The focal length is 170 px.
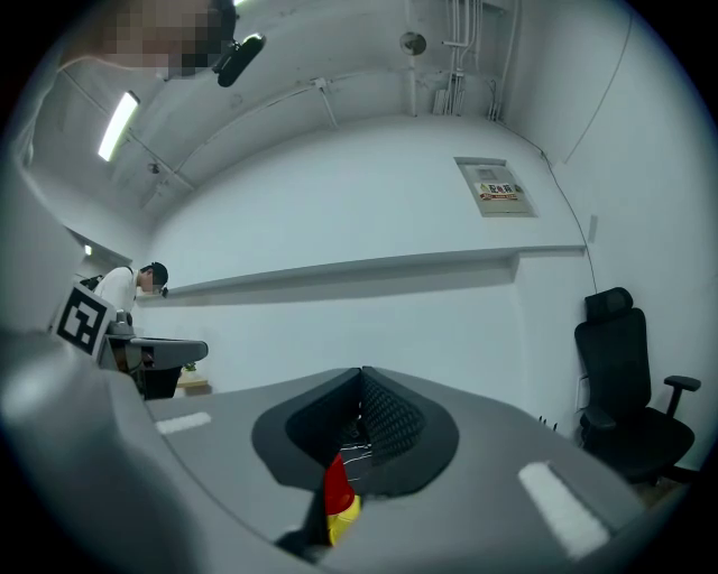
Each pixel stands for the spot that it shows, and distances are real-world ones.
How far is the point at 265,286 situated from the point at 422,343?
1060 millimetres

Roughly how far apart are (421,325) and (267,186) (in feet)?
5.070

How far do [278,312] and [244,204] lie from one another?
1.002 m

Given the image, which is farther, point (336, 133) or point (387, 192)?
point (336, 133)

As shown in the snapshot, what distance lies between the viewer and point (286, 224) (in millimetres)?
1002

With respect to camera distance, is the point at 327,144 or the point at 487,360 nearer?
the point at 487,360

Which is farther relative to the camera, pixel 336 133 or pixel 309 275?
pixel 336 133

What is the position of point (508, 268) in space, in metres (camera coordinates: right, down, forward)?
(0.872, -0.091, 0.807)

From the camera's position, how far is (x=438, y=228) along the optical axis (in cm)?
80.1

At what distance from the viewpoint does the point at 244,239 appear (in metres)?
1.059

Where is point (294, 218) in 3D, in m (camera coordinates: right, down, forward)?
(-0.425, -0.424, 1.005)

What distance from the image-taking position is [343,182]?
101.7 cm

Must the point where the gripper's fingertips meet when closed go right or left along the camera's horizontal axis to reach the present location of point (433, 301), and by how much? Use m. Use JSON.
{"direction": "right", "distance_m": 0.395}

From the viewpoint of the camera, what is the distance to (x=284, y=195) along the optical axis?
1102 mm

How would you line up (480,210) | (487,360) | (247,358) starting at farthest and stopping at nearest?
(247,358) → (480,210) → (487,360)

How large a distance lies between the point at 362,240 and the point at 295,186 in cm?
74.3

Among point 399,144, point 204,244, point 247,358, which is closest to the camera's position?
point 247,358

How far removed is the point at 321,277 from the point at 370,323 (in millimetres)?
412

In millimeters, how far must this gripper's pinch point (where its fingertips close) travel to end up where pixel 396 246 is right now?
770

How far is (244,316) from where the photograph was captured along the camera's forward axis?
3.460 feet

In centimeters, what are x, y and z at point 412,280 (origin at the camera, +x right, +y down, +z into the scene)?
(28.6, -1.7, 91.1)

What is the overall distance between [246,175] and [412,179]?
1.648 metres

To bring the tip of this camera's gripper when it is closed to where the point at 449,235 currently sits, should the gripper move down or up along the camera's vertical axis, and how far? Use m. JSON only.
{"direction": "up", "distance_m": 0.295}

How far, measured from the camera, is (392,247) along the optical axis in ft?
2.680

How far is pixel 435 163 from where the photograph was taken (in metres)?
0.938

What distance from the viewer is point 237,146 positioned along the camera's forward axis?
138.9cm

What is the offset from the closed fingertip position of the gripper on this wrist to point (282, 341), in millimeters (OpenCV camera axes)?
(-472, 298, 842)
